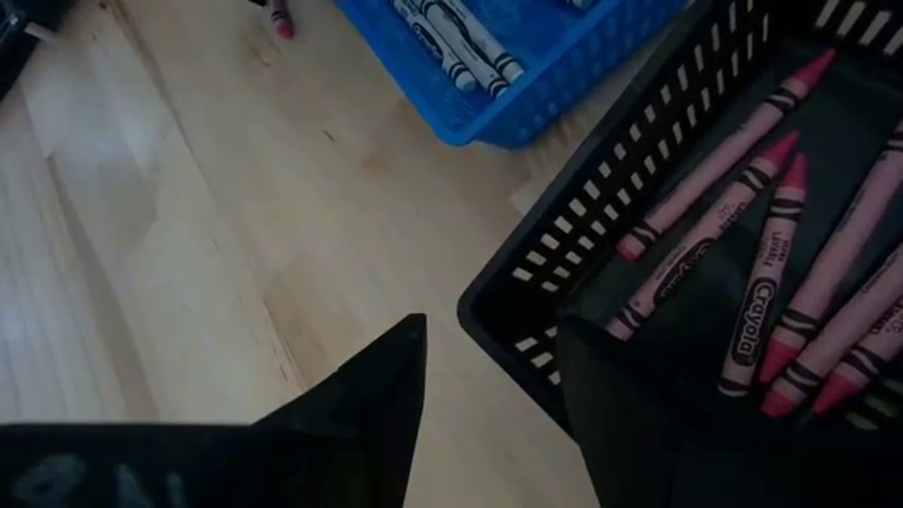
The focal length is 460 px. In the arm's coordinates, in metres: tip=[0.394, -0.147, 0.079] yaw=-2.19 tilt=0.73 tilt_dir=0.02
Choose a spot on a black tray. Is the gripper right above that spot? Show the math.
Black tray: pixel (598, 292)
Spot straight below the gripper: (543, 341)
Error right in the image ≈ 0.011 m
Error up in the image ≈ 0.019 m
Image right, in the arm's axes = (cos(yaw), sin(yaw)) = (cos(-2.19), sin(-2.19)) = (-0.580, -0.814)
Image up, in the arm's axes = (-sin(yaw), cos(yaw)) = (0.814, -0.580)
Move = error right * image right + error up * image up = 0.011 * (-0.580, -0.814) + 0.019 * (0.814, -0.580) = (0.009, -0.020) m
Target = tip + move = (0.394, -0.147) + (0.009, -0.020) = (0.403, -0.167) m
Length of the move = sqrt(0.009^2 + (-0.020)^2) = 0.022 m
Lined up (within 0.02 m)? 0.022 >= 0.02, so no
